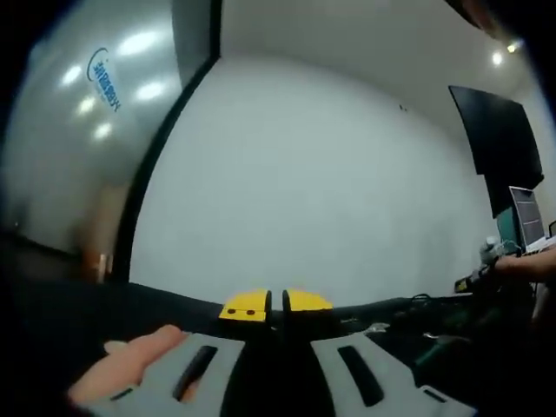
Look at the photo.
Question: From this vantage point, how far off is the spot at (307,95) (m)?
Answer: Roughly 0.985 m.

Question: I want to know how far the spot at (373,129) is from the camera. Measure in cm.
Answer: Roughly 101.2 cm.

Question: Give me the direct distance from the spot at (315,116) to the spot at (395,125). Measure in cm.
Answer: Roughly 71.5 cm.

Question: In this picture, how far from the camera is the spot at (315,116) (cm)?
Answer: Roughly 92.8 cm.

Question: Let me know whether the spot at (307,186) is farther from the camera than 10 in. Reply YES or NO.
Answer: YES.

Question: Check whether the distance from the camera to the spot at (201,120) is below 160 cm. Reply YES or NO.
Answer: YES.

